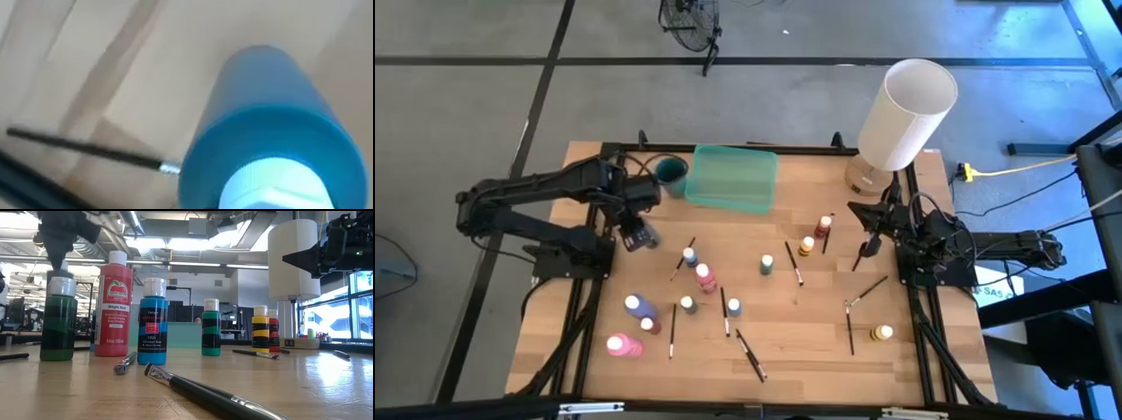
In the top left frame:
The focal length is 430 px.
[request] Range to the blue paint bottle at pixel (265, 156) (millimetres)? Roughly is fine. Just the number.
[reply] 103
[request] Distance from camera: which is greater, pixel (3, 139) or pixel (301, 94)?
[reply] pixel (3, 139)
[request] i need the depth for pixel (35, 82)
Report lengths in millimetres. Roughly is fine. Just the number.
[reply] 287
